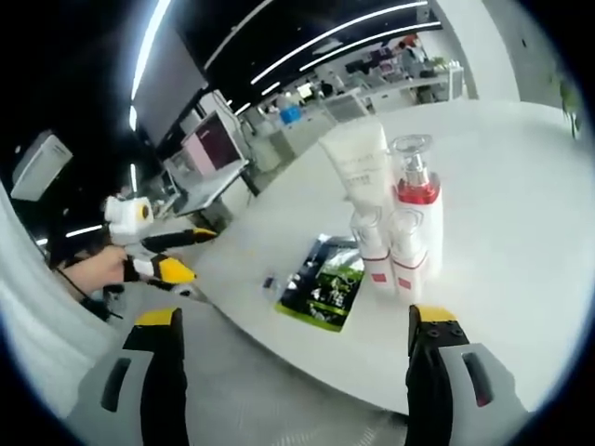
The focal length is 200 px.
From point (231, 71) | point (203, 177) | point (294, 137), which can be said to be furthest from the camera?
point (231, 71)

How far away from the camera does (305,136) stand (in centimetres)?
272.3

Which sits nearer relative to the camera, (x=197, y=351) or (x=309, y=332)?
(x=309, y=332)

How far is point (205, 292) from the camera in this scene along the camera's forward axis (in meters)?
0.420

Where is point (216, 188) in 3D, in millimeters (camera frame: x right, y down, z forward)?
(-276, -125, 648)

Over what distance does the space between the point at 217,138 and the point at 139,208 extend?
0.545 metres

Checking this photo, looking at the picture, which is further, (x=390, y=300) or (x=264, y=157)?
(x=264, y=157)

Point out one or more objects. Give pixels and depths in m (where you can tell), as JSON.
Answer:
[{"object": "white round table", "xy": [521, 233]}, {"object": "tall white tube", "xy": [356, 167], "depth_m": 0.166}, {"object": "red collar", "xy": [416, 200], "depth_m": 0.141}]

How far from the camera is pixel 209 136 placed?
2.257ft

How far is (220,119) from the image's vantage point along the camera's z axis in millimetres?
611

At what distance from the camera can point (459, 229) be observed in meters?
0.214

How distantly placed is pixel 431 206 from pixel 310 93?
4767 mm

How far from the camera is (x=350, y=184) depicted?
0.180m

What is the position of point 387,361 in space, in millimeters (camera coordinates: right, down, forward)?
(96, 144, 151)

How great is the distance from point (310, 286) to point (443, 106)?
1.028 meters

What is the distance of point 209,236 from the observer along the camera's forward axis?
1.045 ft

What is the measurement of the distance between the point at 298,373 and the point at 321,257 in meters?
0.188

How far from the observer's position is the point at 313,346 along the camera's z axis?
20.9 cm
